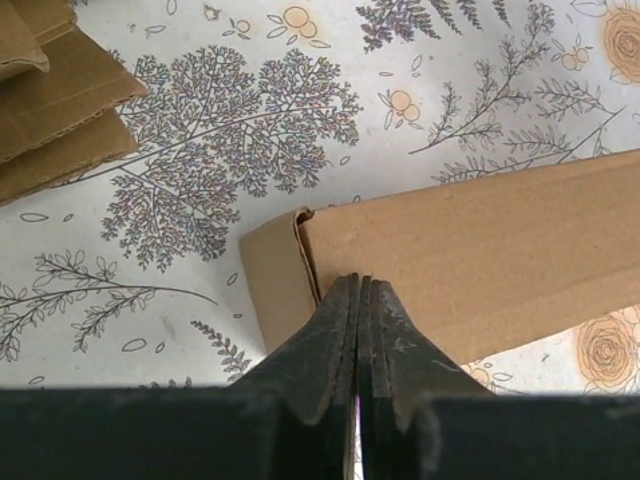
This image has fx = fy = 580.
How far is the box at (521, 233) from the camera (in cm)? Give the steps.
Actual size ≈ 4.9 cm
Edge pixels: (510, 174), (541, 337)
Size in the image = sqrt((541 - 510)^2 + (337 - 174)^2) = 166 px
Depth = focal length * actual size / size in the image = 580 * 4.9 / 166 = 17.1 cm
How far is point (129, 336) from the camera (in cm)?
21.5
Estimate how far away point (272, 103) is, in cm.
24.7
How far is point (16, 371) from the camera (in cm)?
20.1
